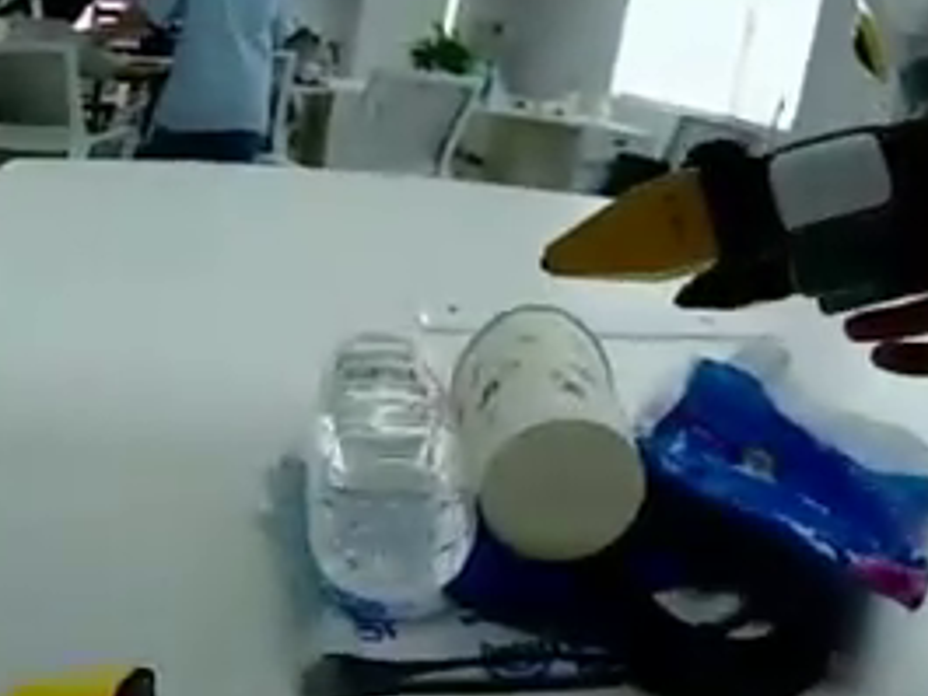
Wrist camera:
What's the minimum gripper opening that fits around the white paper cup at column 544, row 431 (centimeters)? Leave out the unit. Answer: 5.3
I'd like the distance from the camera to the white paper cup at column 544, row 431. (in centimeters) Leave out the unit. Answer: 22.2
